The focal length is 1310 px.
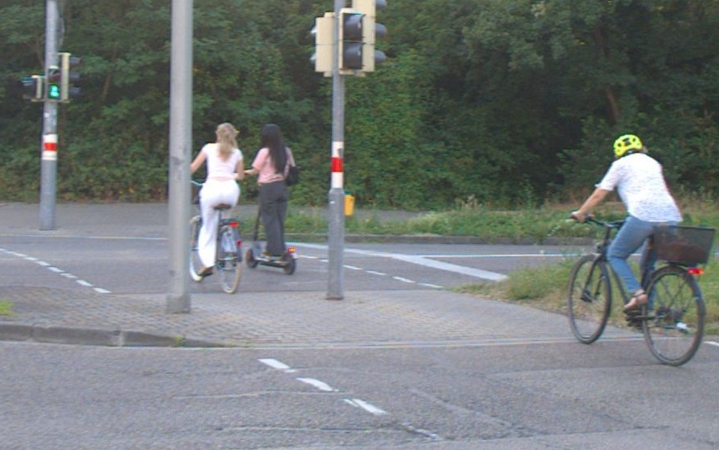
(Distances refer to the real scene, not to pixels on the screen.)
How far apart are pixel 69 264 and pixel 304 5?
18.8 meters

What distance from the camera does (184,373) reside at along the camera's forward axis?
8.92 meters

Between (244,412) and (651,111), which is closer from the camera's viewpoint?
(244,412)

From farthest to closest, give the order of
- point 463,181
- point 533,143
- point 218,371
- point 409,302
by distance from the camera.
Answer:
1. point 533,143
2. point 463,181
3. point 409,302
4. point 218,371

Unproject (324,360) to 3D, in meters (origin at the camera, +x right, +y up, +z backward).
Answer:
(-0.26, -0.93, -9.55)

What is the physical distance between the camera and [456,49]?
33.0 metres

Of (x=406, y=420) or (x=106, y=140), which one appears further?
(x=106, y=140)

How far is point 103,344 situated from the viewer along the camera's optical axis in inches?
391

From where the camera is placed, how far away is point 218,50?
101ft

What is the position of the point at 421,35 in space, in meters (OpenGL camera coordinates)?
(1.54, 4.49, -32.65)

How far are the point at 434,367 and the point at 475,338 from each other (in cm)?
166

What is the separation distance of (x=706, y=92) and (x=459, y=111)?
619 centimetres

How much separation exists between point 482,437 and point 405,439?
443mm

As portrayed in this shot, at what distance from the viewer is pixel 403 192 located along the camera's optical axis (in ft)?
103

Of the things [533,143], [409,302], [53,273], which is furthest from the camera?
[533,143]

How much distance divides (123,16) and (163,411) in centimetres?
2493

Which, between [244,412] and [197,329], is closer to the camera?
[244,412]

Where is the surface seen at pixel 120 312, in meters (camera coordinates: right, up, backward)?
(-2.06, -0.71, -11.27)

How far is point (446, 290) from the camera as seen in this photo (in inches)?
586

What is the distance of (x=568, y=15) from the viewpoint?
29271mm

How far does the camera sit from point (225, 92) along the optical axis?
3176 centimetres

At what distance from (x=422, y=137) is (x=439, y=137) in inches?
22.2

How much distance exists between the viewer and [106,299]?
1246 centimetres
